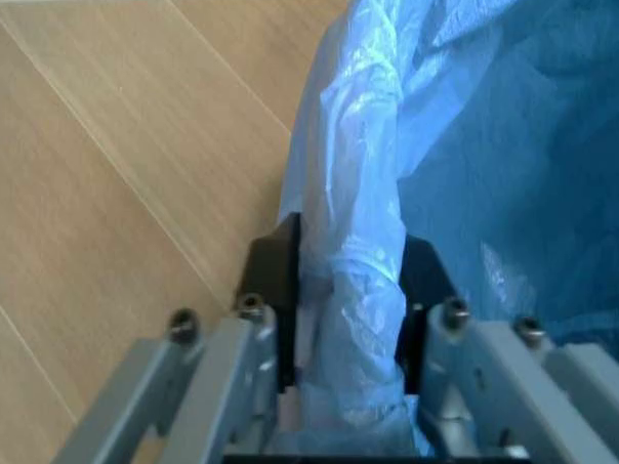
<question>I want to know how far the surface at (251,65) is from the surface at (49,313). Measure in mm. Return JSON.</question>
<answer>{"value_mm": 261}</answer>
<question>Where along the depth axis is the surface at (284,100), counting from the camera? Measure in mm. Return JSON.</question>
<answer>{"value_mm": 341}</answer>
<question>I'd like to know the distance between the surface at (284,100) and the surface at (95,347). Measure in mm. Return JSON.</question>
<answer>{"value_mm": 249}</answer>
